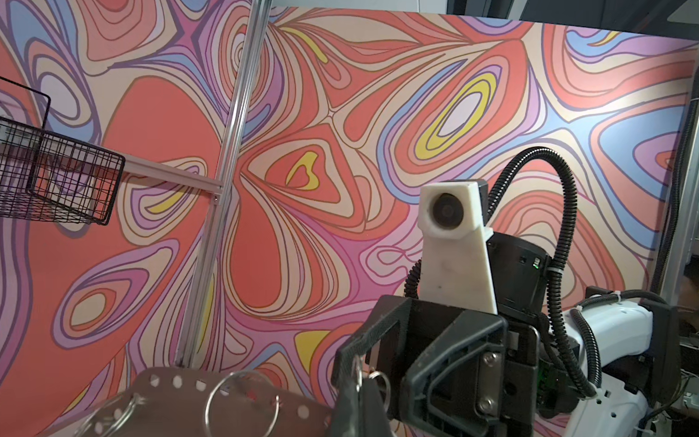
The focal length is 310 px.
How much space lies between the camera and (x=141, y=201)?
0.66 m

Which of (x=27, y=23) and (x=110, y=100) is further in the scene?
(x=110, y=100)

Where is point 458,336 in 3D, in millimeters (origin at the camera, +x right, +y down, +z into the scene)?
(53, 53, 147)

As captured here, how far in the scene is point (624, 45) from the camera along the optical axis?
0.64 metres

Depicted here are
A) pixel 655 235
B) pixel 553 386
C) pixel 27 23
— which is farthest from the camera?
pixel 655 235

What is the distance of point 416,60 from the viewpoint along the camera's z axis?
74.3cm

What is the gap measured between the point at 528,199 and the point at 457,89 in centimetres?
28.5

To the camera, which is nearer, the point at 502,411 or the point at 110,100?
the point at 502,411

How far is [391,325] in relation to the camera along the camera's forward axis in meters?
0.17

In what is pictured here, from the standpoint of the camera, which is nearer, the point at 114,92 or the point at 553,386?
the point at 553,386

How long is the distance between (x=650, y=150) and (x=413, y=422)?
31.95 inches

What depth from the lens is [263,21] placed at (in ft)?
2.78

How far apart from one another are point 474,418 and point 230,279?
0.79 m

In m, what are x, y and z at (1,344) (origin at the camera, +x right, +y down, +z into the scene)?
(-0.527, 0.179, 0.477)

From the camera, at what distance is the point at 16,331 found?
1.616 ft

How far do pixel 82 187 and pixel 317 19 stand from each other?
2.103ft

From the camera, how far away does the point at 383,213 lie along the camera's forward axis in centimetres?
74.4

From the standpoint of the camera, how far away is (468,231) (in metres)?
0.18

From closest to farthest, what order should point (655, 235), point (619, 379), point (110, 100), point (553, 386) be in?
1. point (553, 386)
2. point (619, 379)
3. point (110, 100)
4. point (655, 235)

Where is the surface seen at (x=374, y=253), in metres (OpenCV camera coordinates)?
(0.062, 0.080, 0.745)

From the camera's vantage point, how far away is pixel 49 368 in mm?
544

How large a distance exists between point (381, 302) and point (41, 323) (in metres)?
0.64

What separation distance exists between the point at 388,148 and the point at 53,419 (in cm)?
82.1
